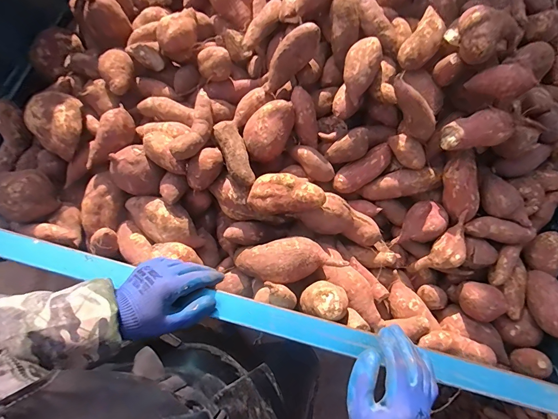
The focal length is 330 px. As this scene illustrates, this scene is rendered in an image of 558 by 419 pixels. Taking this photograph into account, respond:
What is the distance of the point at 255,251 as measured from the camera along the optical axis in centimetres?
59.0

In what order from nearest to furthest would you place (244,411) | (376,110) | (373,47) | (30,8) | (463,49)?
(244,411)
(463,49)
(373,47)
(376,110)
(30,8)

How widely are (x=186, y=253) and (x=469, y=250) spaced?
55.0 centimetres

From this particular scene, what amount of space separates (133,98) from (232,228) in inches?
13.37

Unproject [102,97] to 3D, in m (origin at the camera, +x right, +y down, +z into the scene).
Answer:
(-0.350, -0.221, 0.704)

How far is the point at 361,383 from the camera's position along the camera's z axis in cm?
35.4

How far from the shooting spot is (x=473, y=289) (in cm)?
62.0

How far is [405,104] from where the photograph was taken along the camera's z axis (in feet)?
1.909

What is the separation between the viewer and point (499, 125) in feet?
1.837

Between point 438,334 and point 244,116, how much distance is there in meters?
0.560

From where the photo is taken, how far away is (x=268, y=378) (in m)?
0.555

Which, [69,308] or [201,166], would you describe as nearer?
[69,308]

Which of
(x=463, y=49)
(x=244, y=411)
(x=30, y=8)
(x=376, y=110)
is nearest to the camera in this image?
(x=244, y=411)

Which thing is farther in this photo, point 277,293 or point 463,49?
point 463,49

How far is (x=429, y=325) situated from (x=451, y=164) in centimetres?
31.2

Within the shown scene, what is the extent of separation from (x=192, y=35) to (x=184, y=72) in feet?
0.234

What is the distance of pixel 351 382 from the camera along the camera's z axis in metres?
0.362

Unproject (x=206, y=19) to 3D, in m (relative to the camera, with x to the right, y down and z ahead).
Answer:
(-0.153, -0.406, 0.755)

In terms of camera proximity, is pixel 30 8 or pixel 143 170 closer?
pixel 143 170

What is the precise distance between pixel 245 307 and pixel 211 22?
62.8cm

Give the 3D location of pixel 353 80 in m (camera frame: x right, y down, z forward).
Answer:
(0.136, -0.230, 0.606)

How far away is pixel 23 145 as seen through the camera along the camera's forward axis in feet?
2.464

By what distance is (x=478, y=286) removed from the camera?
62.0 centimetres
